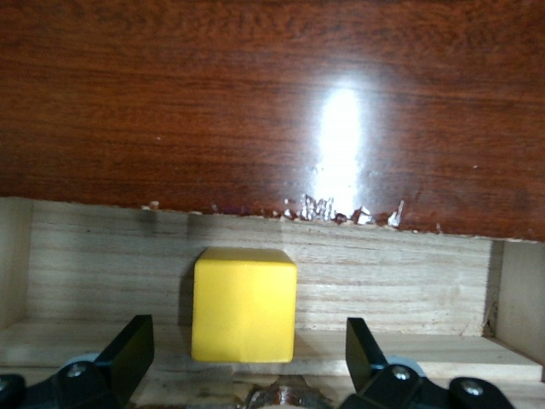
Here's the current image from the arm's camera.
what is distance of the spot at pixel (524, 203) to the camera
~128 millimetres.

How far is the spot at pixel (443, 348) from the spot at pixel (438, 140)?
~143 millimetres.

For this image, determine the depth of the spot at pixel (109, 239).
~200 millimetres.

